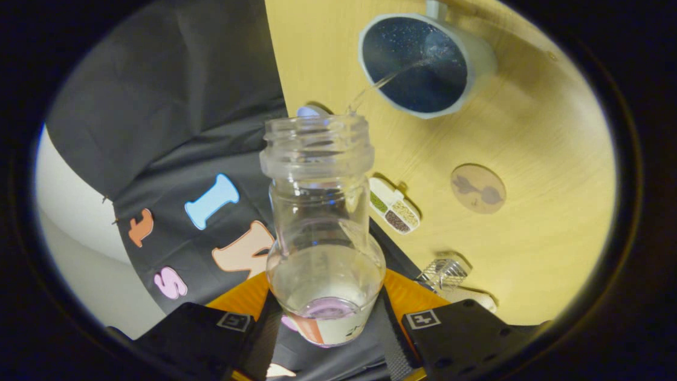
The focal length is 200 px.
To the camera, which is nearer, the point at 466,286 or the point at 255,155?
the point at 466,286

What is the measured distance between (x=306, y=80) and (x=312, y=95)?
0.052 metres

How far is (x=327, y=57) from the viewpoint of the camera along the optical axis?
32.2 cm

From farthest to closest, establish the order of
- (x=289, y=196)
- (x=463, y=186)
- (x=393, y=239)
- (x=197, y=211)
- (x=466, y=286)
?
1. (x=197, y=211)
2. (x=393, y=239)
3. (x=466, y=286)
4. (x=463, y=186)
5. (x=289, y=196)

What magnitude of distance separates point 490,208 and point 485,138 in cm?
13.9

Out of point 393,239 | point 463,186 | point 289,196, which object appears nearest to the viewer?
point 289,196

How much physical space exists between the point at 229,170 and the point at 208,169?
143 millimetres

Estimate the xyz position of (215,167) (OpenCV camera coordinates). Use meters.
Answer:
(-0.615, -0.131, 0.853)

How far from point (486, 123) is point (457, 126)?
5.0 cm

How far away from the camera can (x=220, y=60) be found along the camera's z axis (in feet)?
1.774

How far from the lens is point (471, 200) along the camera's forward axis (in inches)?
11.35

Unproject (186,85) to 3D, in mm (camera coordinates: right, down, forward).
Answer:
(-650, -524, 540)

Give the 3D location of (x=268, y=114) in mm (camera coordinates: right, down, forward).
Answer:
(-382, -477, 964)

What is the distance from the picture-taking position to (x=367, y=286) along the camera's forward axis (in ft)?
0.291

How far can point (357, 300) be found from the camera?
0.279ft

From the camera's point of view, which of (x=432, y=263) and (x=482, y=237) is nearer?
(x=482, y=237)

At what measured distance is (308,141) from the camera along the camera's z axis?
6.9 centimetres

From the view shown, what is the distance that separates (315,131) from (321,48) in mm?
400

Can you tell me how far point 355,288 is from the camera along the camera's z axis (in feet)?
0.282

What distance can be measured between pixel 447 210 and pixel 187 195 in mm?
1104

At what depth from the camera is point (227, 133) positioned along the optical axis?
2.988 feet

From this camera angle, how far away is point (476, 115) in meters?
0.191

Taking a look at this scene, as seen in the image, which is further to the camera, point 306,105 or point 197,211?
point 197,211
